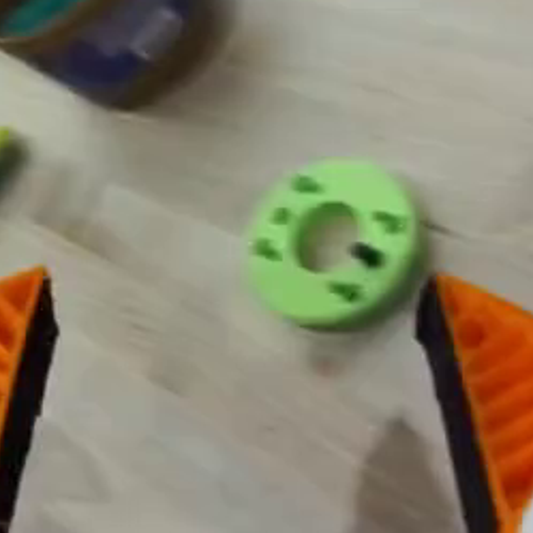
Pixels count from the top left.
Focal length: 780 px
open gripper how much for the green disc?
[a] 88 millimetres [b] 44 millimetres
[a]
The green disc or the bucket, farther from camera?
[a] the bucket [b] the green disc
[a]
